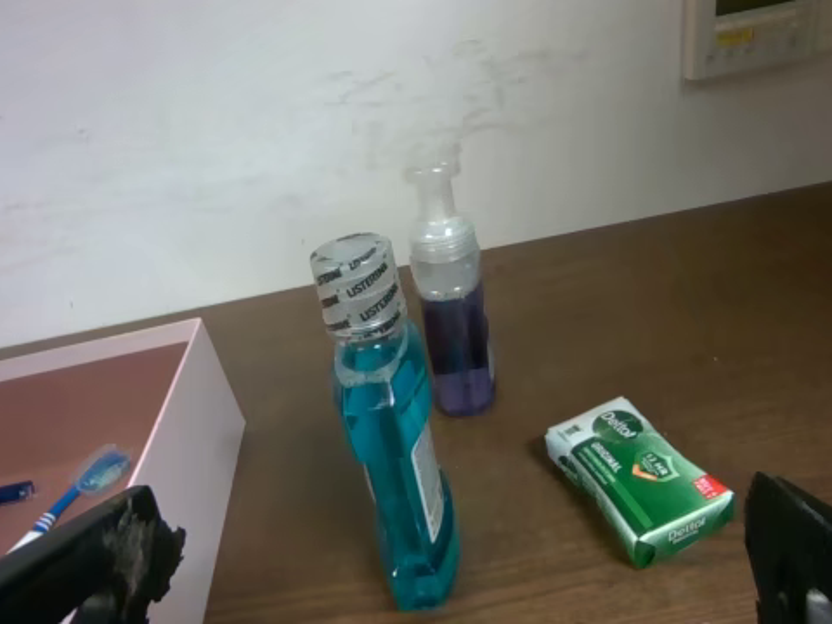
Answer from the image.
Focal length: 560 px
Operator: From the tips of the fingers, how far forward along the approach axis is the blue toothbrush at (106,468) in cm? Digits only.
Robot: 23.6
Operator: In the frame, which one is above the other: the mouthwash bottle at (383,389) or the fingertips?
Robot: the mouthwash bottle at (383,389)
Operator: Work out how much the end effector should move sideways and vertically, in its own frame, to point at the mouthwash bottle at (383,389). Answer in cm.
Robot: left 1.8; down 4.4
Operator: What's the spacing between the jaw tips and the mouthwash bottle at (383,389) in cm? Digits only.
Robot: 11.8
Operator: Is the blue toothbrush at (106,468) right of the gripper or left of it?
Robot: left
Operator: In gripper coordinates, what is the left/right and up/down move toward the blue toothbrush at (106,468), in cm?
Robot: left 22.8; down 19.2
